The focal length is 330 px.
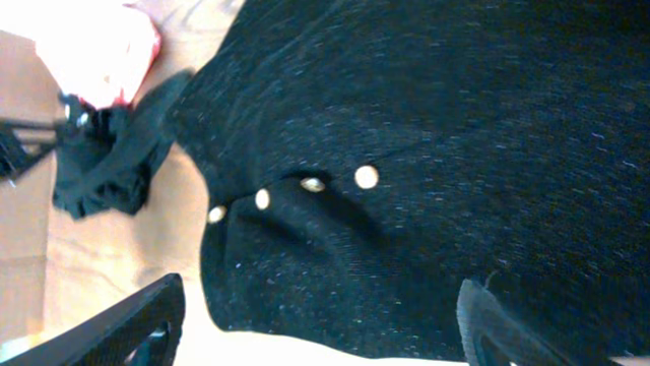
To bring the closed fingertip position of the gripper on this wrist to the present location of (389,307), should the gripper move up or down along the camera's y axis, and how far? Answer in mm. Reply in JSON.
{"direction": "down", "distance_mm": 81}

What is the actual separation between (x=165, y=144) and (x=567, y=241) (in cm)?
56.8

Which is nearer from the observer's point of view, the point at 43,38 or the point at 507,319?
the point at 507,319

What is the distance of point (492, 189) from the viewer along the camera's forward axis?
28.1 centimetres

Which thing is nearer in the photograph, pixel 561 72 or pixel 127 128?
pixel 561 72

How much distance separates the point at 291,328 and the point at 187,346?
273 mm

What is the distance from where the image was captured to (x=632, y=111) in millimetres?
235

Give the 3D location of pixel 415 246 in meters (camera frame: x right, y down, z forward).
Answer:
(0.088, 0.061, 0.310)

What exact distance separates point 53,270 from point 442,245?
40.02 inches

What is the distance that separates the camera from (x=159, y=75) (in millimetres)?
610

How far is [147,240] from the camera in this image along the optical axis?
1.991ft

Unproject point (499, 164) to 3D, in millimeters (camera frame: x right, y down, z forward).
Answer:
(151, -15, 279)

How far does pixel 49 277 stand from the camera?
0.880 meters

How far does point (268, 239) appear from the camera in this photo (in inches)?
14.46

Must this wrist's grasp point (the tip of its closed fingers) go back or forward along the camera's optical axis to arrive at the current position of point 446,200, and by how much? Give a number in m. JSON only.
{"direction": "forward", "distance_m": 0.205}

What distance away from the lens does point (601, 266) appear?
0.240 metres

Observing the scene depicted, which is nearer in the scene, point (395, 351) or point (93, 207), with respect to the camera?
point (395, 351)

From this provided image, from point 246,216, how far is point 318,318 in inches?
5.78

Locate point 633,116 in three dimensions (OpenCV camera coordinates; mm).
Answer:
(224, -47, 235)

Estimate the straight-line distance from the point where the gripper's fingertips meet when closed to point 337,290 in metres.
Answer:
0.248

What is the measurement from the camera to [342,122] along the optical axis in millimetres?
359

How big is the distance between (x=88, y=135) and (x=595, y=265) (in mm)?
777

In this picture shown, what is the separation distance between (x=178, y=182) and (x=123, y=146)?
147 millimetres

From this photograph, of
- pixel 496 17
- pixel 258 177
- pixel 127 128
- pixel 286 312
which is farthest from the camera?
pixel 127 128

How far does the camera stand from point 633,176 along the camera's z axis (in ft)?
0.765

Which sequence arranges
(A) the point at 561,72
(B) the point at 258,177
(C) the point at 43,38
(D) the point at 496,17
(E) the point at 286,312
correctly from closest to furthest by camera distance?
(A) the point at 561,72 → (D) the point at 496,17 → (E) the point at 286,312 → (B) the point at 258,177 → (C) the point at 43,38

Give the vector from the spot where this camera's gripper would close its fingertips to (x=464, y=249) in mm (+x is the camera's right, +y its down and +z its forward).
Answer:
(126, 25, 195)
